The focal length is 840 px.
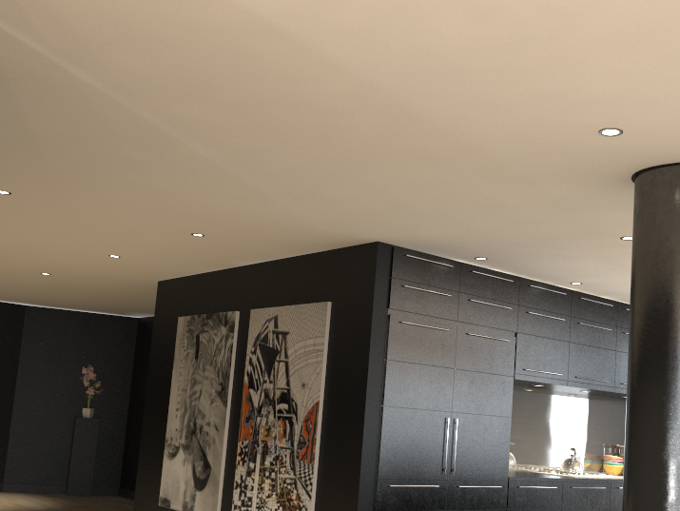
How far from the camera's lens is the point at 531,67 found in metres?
3.09

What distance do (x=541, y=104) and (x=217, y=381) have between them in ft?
16.5

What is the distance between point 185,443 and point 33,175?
3.57 metres

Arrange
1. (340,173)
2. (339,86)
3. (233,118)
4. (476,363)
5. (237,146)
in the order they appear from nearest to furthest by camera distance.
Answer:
(339,86) < (233,118) < (237,146) < (340,173) < (476,363)

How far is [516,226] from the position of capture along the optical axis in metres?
5.45

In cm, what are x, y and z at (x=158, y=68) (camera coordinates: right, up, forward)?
(-72, 74, 345)

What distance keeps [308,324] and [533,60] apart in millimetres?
3990

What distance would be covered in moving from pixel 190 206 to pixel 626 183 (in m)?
2.82

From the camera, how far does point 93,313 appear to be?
13058mm

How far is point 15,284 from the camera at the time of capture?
34.6 ft

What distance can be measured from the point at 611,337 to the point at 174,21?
19.6 feet

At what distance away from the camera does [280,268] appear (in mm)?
7258

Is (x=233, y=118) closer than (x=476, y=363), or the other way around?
(x=233, y=118)

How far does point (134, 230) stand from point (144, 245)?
2.00 feet

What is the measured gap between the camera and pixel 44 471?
491 inches

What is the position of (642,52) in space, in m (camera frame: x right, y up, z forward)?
(1.04, 0.70, 2.89)

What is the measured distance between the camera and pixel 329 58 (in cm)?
319

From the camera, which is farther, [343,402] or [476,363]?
[476,363]

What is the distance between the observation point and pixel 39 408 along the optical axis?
12580 mm

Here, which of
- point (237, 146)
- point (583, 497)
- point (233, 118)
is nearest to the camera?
point (233, 118)

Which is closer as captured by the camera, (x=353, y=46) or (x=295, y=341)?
(x=353, y=46)

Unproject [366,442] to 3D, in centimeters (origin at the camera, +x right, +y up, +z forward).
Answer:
(19, -135, 597)

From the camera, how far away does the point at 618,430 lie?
351 inches
